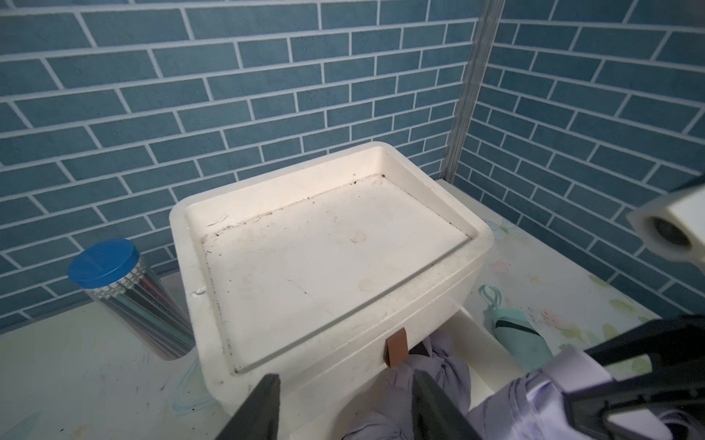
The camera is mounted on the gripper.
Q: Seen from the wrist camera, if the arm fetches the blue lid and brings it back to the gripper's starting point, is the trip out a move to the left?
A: Yes
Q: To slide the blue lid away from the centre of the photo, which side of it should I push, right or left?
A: Right
